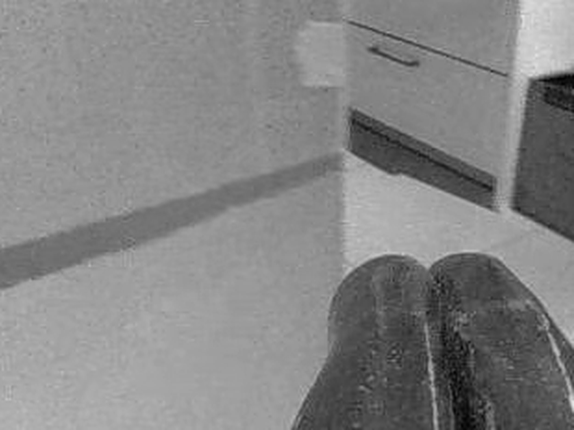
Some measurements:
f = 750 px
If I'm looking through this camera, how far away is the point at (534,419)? Roughly 61 mm.
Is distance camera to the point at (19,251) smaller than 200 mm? Nope.
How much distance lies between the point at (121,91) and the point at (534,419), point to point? Roughly 430 mm.
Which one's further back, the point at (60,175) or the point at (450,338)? The point at (60,175).
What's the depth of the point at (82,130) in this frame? Roughly 461 mm.
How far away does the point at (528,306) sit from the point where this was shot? Roughly 78 mm.
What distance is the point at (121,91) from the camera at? Roughly 465 mm.
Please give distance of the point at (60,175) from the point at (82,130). Roughly 30 mm.
